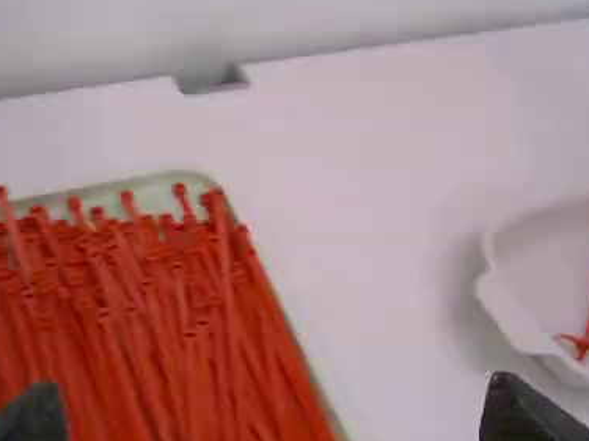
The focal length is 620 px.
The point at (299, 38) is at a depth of 60.2 cm.
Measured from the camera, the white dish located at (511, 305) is 39.2 cm away.
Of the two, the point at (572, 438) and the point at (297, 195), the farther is the point at (297, 195).
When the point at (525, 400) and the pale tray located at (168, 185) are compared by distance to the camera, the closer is the point at (525, 400).
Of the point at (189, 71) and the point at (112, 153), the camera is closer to the point at (112, 153).
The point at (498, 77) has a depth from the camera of 63.8 cm.
